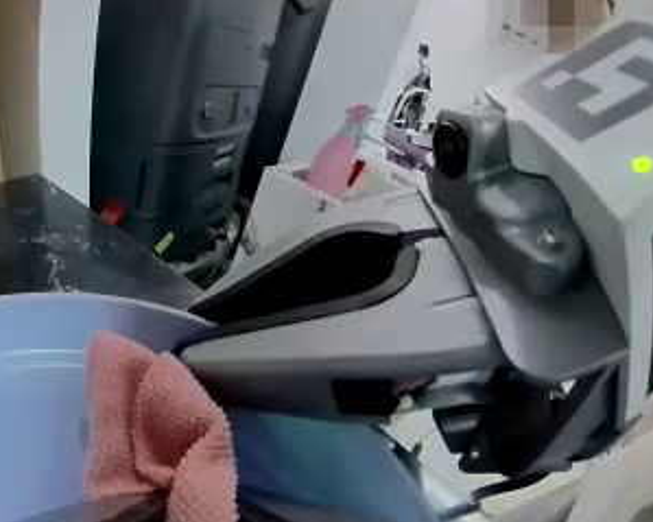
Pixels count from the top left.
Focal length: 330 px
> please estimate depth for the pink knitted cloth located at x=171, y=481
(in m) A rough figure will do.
0.08 metres.
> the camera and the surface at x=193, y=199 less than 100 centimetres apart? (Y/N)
Y.
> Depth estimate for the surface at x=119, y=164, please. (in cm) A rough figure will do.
62 centimetres.
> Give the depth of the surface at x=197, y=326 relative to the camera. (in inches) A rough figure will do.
5 inches.
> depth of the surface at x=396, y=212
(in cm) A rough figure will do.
15 centimetres.
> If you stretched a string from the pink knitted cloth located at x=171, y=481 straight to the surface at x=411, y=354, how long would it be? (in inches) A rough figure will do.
3 inches.
